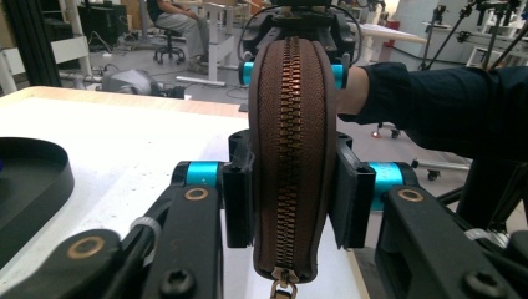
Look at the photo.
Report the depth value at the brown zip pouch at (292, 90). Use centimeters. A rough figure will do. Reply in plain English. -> The brown zip pouch at (292, 90) appears at a camera distance of 8 centimeters.
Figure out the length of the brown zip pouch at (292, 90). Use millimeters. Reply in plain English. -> The estimate for the length of the brown zip pouch at (292, 90) is 87 millimeters.
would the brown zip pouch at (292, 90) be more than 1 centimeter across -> Yes.
